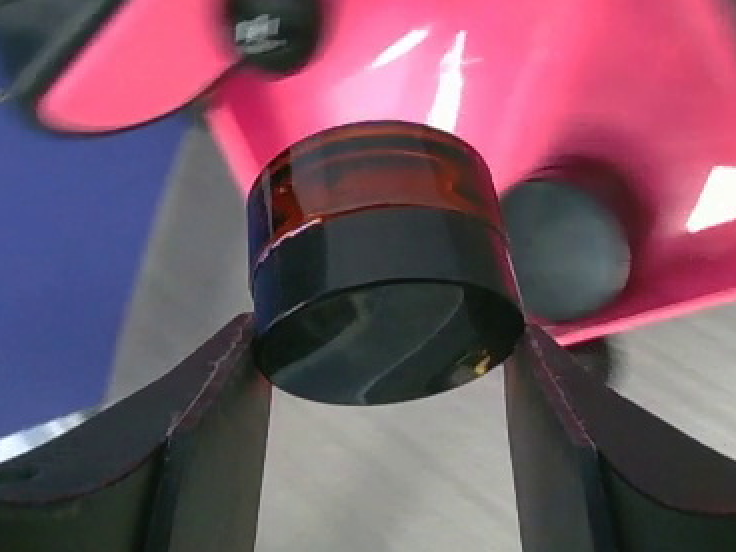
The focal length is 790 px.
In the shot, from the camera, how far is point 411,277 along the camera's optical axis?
0.116 m

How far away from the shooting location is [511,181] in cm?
26.0

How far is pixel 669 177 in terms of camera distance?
222 mm

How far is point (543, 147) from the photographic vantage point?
250 mm

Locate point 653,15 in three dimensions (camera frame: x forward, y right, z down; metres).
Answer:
(0.207, 0.078, -0.071)

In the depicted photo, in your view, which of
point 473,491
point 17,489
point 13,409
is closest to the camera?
point 17,489

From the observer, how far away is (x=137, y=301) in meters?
0.528

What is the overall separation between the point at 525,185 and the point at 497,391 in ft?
0.505

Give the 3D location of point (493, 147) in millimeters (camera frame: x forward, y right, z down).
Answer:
(261, 42, -44)

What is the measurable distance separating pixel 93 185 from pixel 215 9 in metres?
0.268

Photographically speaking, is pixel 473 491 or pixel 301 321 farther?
pixel 473 491

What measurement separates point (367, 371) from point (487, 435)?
0.798 ft

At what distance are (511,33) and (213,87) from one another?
0.097 meters

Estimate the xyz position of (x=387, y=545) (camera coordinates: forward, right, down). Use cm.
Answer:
(42.2, 1.1, 14.2)

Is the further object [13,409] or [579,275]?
[13,409]

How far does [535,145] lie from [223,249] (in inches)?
9.99

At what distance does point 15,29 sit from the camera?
0.213 meters

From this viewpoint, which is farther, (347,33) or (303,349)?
(347,33)

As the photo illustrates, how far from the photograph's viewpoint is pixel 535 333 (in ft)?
0.425

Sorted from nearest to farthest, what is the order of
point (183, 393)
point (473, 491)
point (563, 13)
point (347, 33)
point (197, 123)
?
point (183, 393) → point (563, 13) → point (347, 33) → point (473, 491) → point (197, 123)

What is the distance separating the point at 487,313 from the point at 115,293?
16.91 inches

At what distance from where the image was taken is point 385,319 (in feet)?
0.404

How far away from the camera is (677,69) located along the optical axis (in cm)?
20.9
